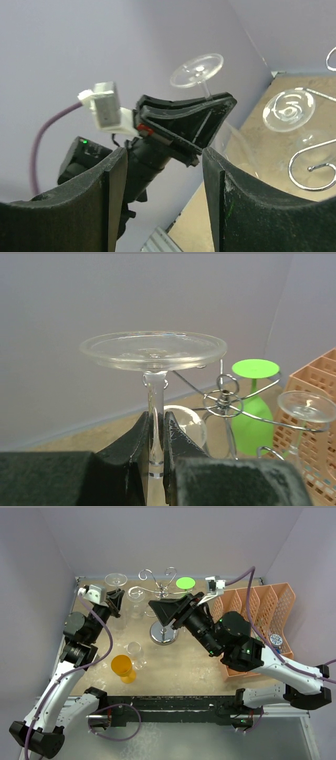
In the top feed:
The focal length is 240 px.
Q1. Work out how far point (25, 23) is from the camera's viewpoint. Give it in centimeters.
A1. About 56 cm.

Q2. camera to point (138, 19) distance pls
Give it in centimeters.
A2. About 69 cm.

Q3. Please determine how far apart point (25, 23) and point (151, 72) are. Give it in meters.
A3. About 0.35 m.

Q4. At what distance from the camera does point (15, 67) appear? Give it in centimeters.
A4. About 57 cm.

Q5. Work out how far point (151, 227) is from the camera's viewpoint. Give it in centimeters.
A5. About 82 cm.

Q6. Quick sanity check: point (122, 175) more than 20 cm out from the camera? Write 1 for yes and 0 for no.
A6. 0

